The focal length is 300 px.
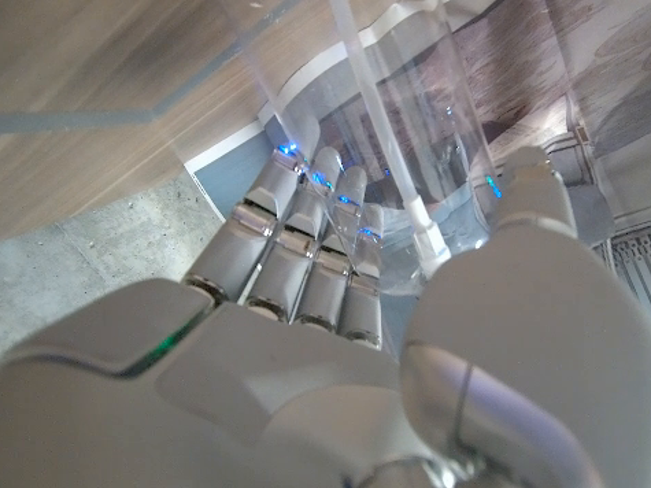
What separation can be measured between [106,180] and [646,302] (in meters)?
0.682

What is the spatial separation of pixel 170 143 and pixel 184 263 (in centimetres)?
23.9

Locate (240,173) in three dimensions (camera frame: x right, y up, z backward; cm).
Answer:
(-13.0, 10.2, -49.7)

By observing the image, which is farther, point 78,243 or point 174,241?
point 174,241

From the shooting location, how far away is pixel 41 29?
4.83 inches

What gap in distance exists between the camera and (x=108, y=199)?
0.419 m

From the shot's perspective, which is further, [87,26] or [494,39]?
[494,39]

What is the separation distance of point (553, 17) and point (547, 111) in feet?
0.344

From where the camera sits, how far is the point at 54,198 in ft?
0.978

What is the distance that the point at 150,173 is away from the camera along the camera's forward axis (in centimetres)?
42.1

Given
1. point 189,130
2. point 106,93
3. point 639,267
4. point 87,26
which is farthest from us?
point 639,267

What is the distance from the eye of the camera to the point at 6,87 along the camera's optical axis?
14.0 cm

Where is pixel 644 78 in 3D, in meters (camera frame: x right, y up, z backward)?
(0.409, 0.196, -0.350)

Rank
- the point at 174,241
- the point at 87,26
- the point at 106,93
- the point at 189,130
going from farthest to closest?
the point at 174,241 > the point at 189,130 > the point at 106,93 > the point at 87,26

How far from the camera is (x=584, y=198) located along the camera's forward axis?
40.5 cm

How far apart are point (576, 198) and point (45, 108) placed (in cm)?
56.1

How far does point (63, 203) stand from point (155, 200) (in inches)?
8.00

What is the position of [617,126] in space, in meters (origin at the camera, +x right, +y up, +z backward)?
(0.395, 0.147, -0.372)

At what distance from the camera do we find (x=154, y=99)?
0.736 feet

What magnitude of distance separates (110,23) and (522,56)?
449 millimetres

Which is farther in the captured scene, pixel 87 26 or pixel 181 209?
pixel 181 209

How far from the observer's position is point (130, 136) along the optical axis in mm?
263

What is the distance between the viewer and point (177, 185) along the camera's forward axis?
587mm
